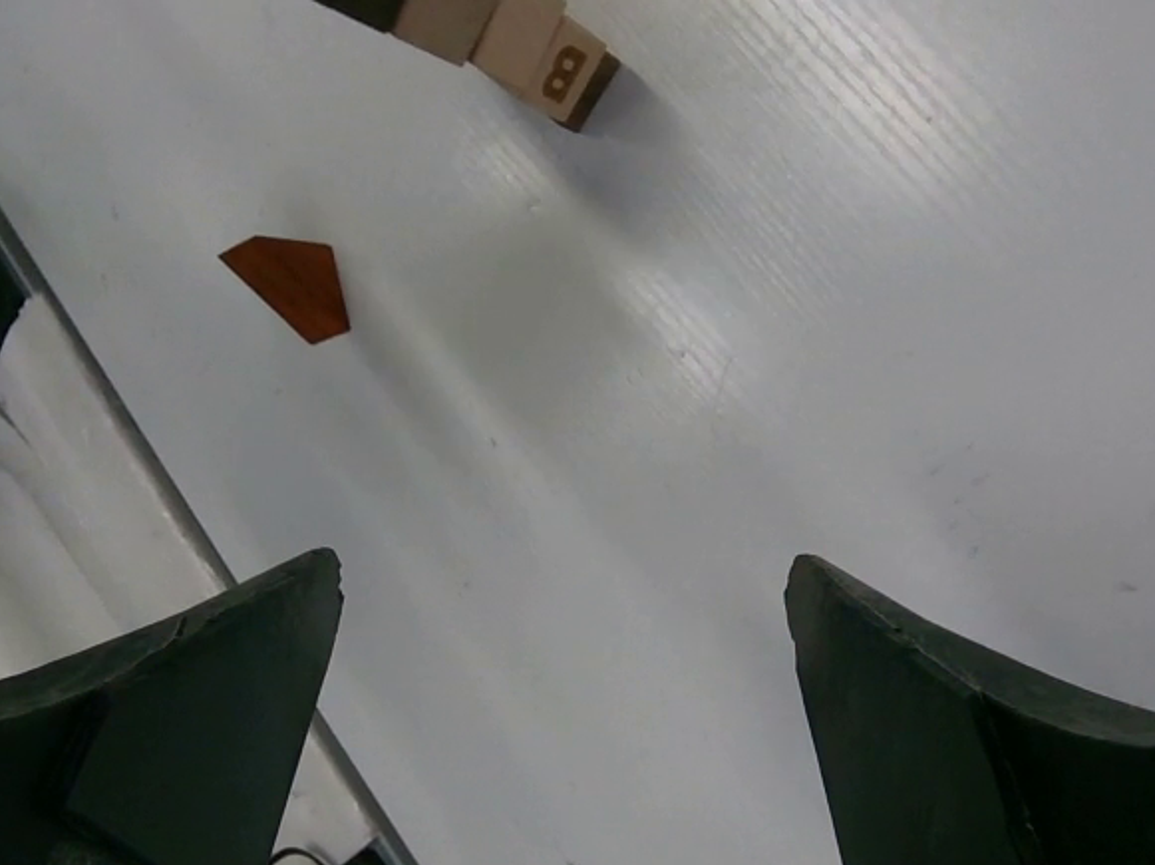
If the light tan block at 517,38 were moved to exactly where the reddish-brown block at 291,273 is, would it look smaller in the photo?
Yes.
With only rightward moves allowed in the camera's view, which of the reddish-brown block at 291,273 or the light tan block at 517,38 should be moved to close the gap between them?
The reddish-brown block.
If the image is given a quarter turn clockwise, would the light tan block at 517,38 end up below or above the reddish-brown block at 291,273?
Below.
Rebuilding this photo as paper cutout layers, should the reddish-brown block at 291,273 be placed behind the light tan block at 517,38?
Yes.
